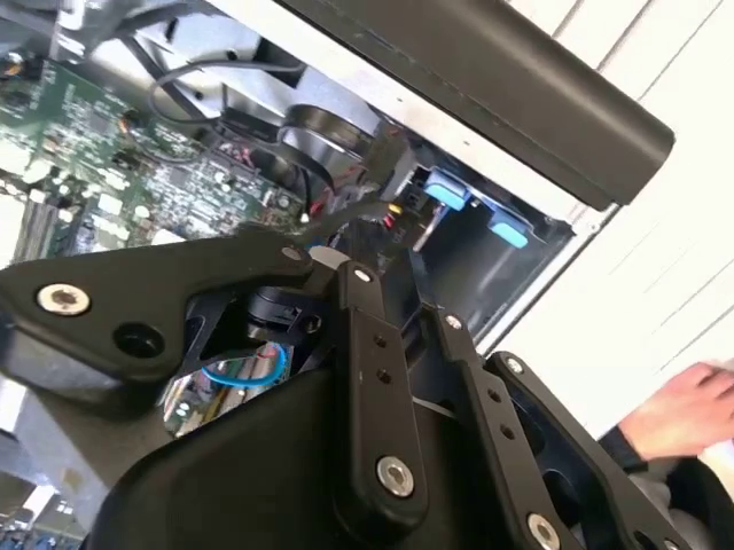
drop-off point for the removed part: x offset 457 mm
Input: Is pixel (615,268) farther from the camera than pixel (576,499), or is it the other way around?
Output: The more distant is pixel (615,268).
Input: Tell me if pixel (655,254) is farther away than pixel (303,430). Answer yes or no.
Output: Yes
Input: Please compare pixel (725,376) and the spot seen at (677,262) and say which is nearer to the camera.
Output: It looks like the spot seen at (677,262) is nearer.
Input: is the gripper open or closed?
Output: it looks closed
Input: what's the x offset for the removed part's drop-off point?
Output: 457 mm
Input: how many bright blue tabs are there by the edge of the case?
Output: two
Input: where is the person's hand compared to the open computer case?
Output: the hand is off to the side of the case, next to the gripper at the lower right.
